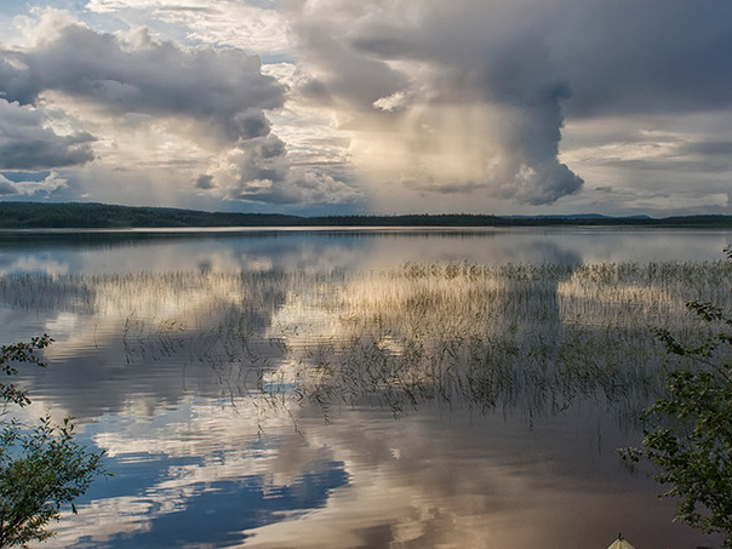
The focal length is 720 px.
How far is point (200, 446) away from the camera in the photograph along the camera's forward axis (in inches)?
520

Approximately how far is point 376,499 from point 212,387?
7.40m

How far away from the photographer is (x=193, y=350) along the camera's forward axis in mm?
21473

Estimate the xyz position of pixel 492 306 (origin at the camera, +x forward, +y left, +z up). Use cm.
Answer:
(2911, -497, -126)

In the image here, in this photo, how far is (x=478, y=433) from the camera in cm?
1435

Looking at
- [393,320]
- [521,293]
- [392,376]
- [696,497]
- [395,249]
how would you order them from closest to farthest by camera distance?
[696,497] < [392,376] < [393,320] < [521,293] < [395,249]

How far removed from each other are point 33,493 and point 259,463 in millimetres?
4909

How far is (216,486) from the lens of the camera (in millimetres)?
11362

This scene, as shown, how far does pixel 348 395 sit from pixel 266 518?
642 cm

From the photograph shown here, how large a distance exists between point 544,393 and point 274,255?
4545 cm

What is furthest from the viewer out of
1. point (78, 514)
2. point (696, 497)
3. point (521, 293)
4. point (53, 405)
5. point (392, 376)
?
point (521, 293)

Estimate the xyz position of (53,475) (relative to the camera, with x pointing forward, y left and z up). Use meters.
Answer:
(8.20, 3.70, -2.39)

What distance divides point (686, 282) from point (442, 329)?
16839 millimetres

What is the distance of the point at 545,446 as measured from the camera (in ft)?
44.7

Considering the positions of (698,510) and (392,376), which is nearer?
(698,510)

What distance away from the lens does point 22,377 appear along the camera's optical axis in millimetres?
17865

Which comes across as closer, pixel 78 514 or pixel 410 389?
pixel 78 514

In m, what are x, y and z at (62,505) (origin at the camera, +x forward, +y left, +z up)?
(10.65, 4.67, -3.57)

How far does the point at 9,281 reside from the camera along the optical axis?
126ft

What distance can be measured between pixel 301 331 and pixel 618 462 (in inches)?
521

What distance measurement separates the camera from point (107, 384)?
17.4 metres

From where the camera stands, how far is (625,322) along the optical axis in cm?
2484

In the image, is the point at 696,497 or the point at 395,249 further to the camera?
the point at 395,249
